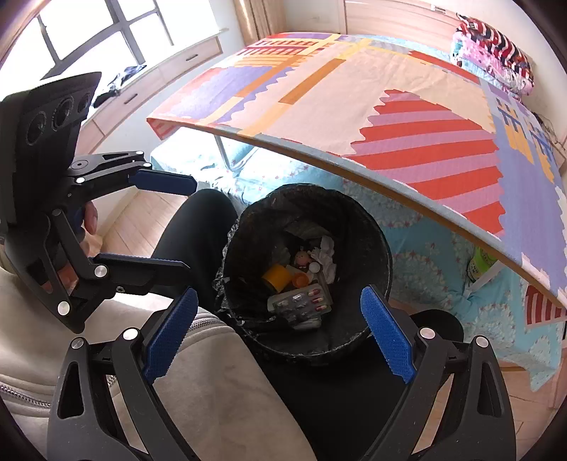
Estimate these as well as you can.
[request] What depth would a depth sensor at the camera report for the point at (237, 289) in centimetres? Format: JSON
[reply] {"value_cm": 30.8}
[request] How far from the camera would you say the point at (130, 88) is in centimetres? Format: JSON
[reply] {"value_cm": 89.8}
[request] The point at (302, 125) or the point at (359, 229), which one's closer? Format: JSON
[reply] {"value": "point at (302, 125)"}
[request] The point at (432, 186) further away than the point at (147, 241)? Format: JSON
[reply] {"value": false}
